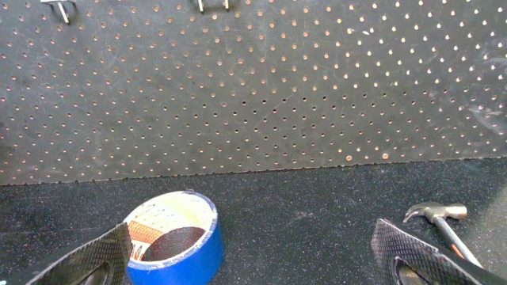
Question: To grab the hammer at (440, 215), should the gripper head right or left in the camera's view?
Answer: right

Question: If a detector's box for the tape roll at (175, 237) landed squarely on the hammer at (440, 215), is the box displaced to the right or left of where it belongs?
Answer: right

